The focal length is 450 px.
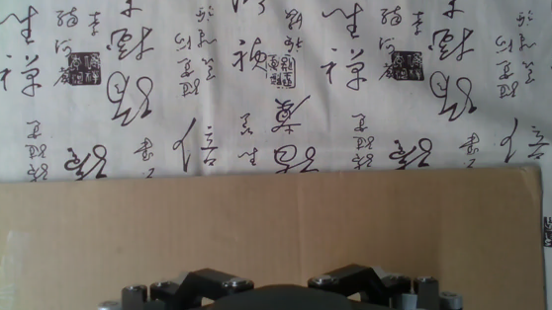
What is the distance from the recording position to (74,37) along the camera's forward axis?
0.422m

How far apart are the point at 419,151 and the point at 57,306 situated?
361 millimetres

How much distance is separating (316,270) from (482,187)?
173 mm

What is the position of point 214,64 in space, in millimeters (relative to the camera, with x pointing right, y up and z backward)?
(-58, 85, -419)

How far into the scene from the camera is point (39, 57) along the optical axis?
0.422 m

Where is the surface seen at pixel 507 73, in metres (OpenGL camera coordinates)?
(0.219, 0.077, -0.417)

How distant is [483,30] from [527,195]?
161 millimetres

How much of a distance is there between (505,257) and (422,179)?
0.345 feet

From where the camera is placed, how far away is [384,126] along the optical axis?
415mm

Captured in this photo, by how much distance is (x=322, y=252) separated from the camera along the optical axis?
41.6cm

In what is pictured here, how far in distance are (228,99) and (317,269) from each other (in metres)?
0.179

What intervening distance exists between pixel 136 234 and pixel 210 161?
0.310 ft

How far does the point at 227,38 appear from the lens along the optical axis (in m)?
0.419

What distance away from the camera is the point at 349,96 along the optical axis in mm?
417

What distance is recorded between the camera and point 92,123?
421 mm

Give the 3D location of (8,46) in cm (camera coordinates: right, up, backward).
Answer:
(-24.9, 10.1, -42.3)

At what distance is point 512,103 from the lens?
0.416m

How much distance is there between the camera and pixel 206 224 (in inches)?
16.40
